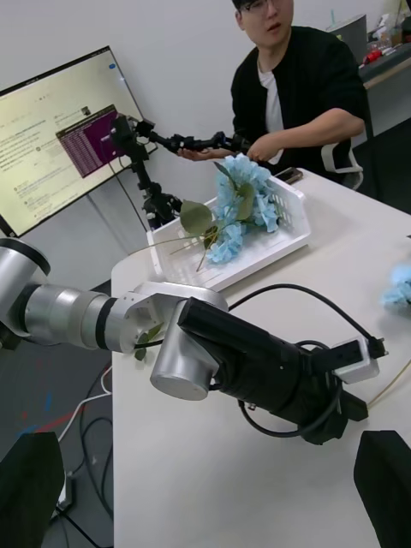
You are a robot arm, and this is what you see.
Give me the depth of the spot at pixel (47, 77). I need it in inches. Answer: 71.2 in.
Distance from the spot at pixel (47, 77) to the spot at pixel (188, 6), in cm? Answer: 95.3 cm.
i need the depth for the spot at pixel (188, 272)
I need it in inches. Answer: 35.3 in.
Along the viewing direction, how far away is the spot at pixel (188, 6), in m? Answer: 2.000 m.
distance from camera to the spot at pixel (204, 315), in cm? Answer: 34.1 cm.
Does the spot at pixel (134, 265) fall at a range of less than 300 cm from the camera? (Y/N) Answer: Y.
